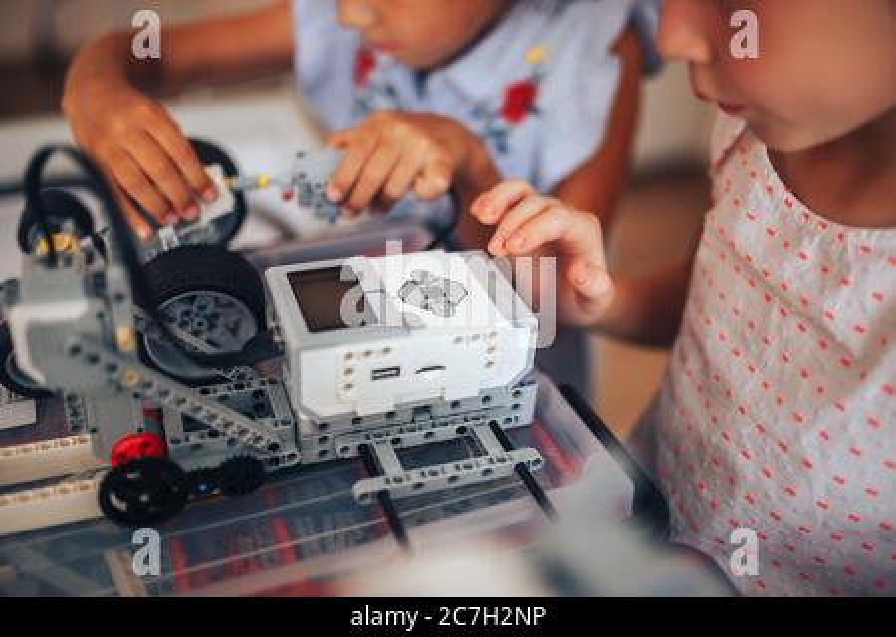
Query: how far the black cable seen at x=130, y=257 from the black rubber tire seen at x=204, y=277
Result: Approximately 6.5 cm.
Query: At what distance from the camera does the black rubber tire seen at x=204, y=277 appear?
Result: Approximately 59.6 cm.
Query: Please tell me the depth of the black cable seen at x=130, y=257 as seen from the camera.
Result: Approximately 53.3 cm.
